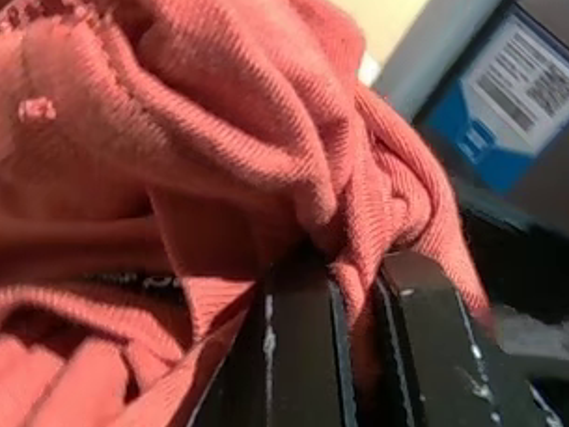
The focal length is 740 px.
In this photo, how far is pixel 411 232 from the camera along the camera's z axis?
11.1 centimetres

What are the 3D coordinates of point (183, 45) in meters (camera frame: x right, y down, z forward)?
(-0.013, -0.022, 0.094)

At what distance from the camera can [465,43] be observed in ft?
1.280

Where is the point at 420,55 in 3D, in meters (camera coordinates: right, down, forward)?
(0.073, -0.085, 0.394)

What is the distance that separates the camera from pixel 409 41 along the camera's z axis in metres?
0.394

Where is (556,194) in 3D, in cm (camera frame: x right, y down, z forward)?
(13.7, -0.9, 37.0)

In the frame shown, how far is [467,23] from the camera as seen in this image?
1.250 ft

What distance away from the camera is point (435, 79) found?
0.404 metres

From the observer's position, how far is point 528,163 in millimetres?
378

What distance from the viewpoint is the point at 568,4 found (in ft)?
1.168

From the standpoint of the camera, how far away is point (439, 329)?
86 mm

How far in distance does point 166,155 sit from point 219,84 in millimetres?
12

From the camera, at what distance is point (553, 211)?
37.3 cm
